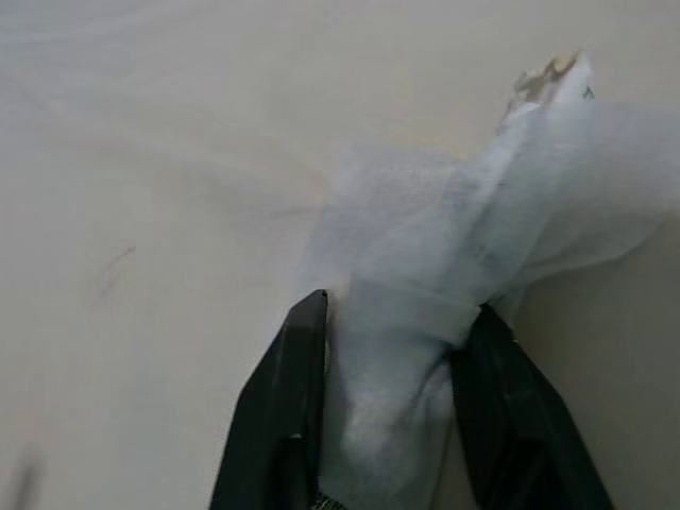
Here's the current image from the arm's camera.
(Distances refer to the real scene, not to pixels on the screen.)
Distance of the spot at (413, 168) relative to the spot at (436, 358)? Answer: I get 5.0 cm.
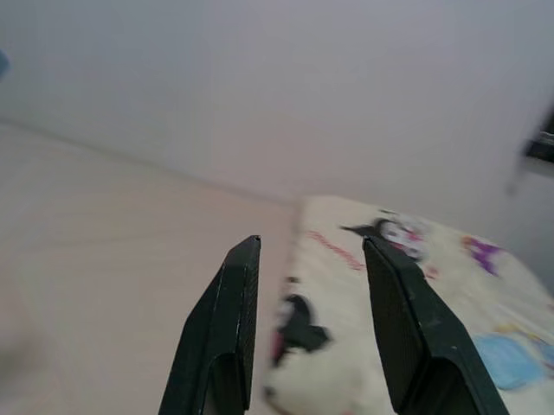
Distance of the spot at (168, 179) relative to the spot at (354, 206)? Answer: I get 52.3 cm.
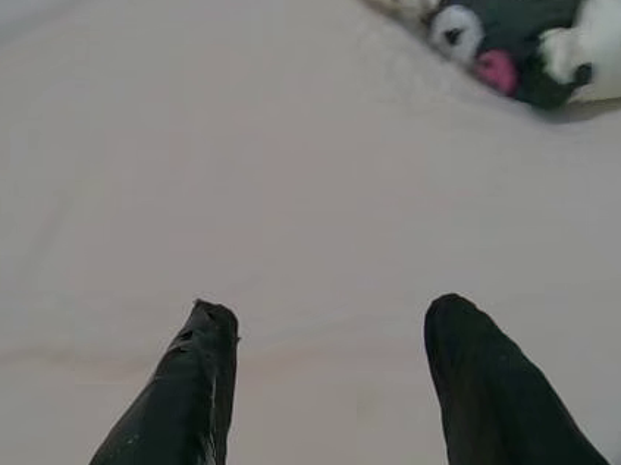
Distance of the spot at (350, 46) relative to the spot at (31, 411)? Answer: I get 45.8 cm.
